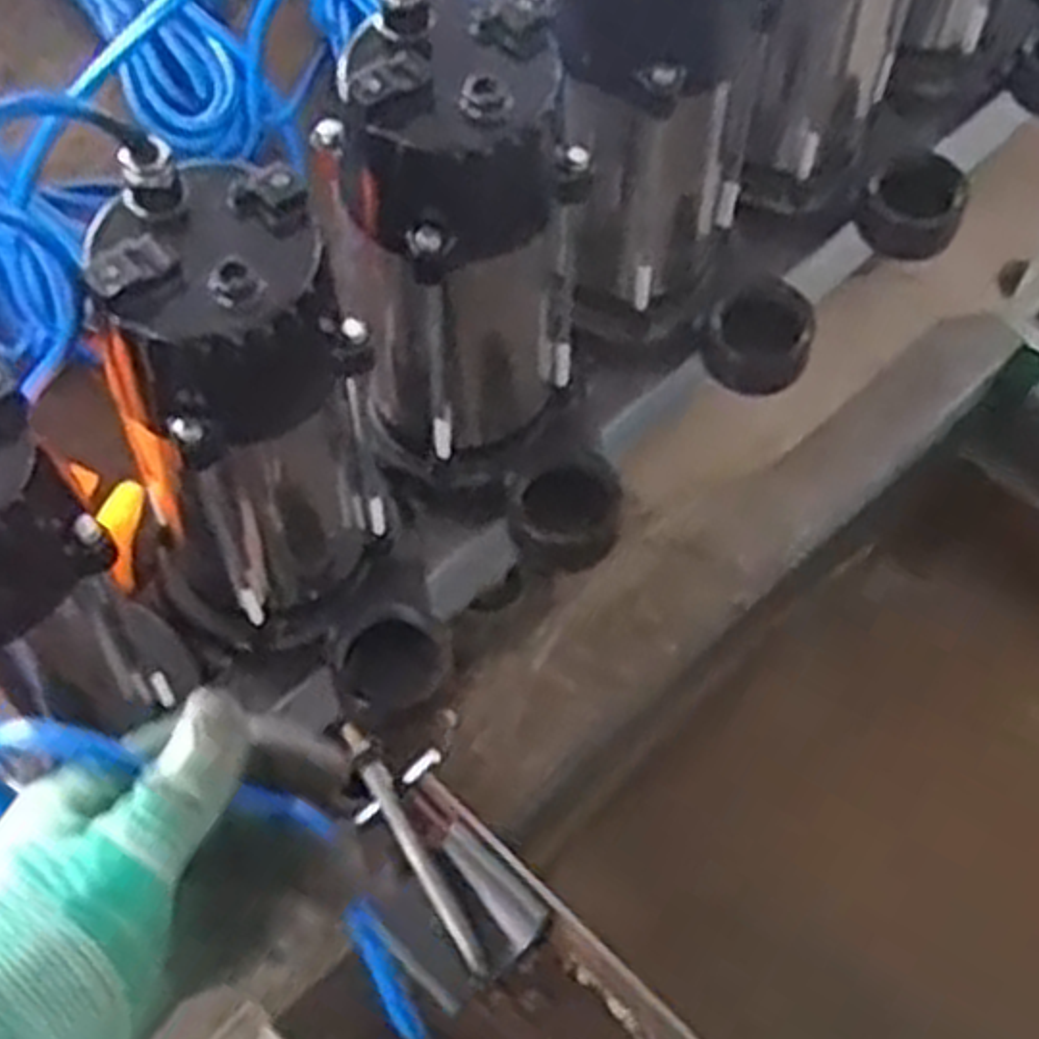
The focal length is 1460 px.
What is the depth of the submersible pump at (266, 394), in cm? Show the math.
Endpoints: (234, 163), (377, 716)
True size ≈ 23.9 cm
Size in pixels = sqrt((377 - 234)^2 + (716 - 163)^2) = 571 px
Depth = focal length * true size / size in pixels = 1460 * 23.9 / 571 = 61.1 cm
